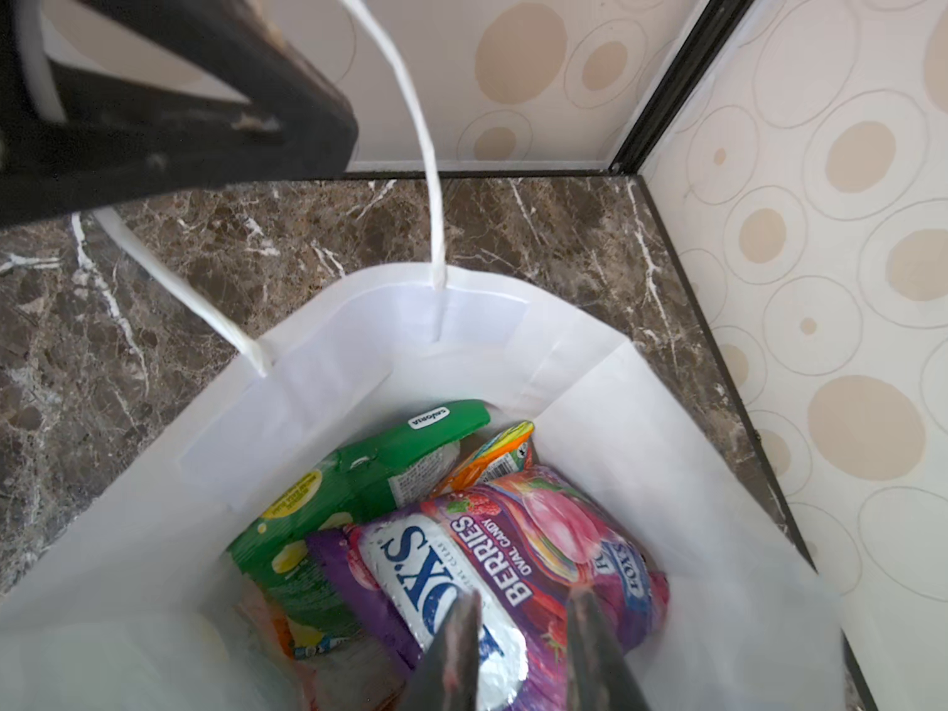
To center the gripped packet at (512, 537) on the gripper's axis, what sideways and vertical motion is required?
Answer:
left 0.3 centimeters; down 7.6 centimeters
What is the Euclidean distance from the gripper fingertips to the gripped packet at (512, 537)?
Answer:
12.0 centimeters
